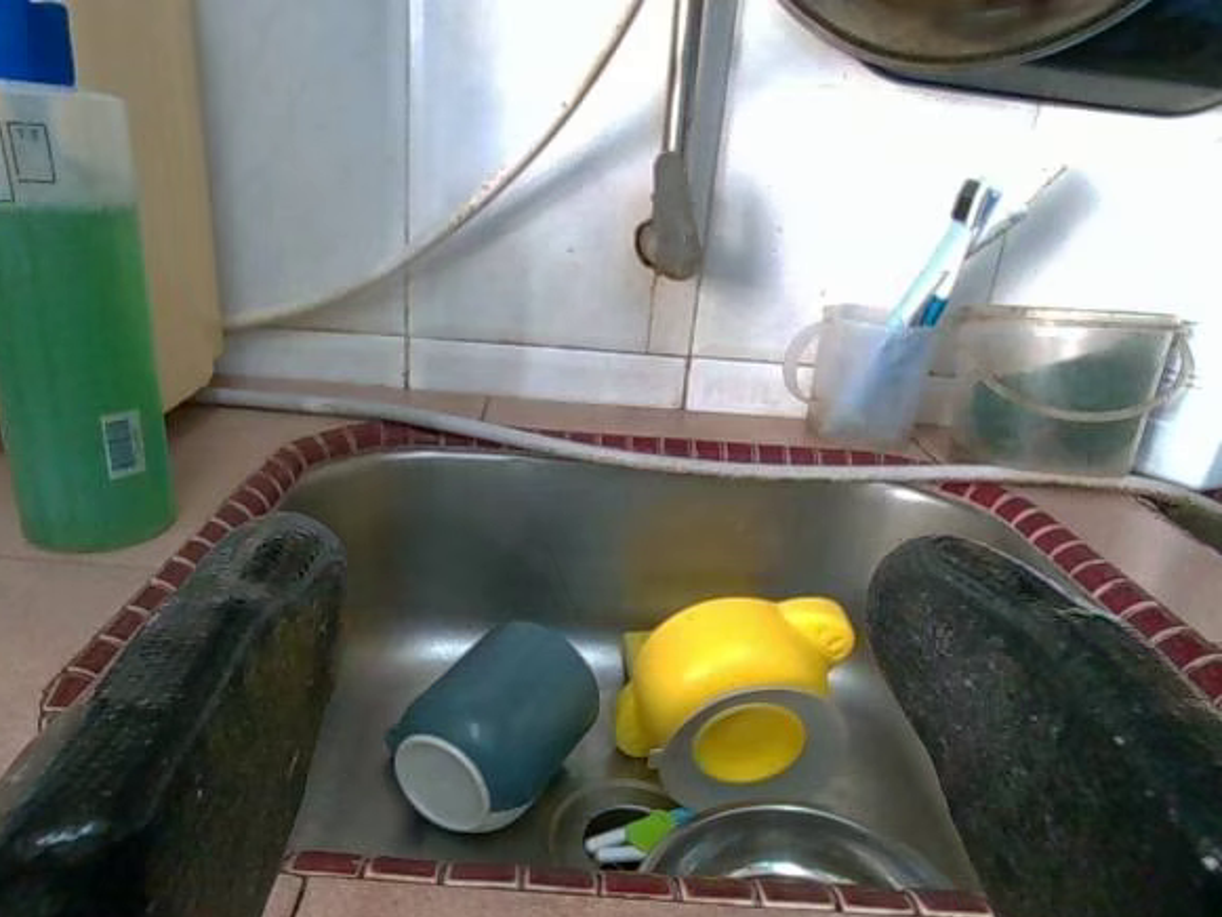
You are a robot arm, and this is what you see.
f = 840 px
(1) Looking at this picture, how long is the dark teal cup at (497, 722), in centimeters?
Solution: About 11.5 centimeters
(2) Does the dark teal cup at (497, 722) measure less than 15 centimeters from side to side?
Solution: Yep
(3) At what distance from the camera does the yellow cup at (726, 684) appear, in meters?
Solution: About 0.423 meters
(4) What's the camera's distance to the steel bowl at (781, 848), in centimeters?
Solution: About 39.1 centimeters
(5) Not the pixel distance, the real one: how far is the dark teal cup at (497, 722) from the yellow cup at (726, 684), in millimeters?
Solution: About 116 millimeters
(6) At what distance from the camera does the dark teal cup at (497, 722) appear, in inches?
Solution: About 16.0 inches
